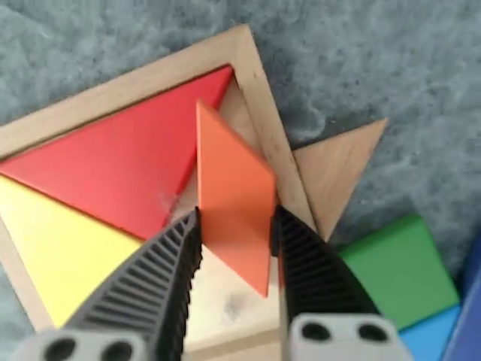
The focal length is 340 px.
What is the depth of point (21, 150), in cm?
12.9
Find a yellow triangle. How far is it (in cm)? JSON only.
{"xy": [52, 249], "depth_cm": 13.1}
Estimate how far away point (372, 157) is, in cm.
12.5
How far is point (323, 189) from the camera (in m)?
0.121
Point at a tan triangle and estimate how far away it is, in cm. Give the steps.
Location: (334, 169)
Endpoints: (296, 149), (357, 180)
Size in pixels = √((357 − 296)² + (180 − 149)²) = 68 px
True size ≈ 2.4 cm
Distance = focal length × true size / size in pixels = 340 × 2.4 / 68 = 12.0 cm
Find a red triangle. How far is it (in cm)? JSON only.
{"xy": [113, 169], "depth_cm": 12.5}
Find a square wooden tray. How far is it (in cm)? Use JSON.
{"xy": [259, 75], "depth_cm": 11.7}
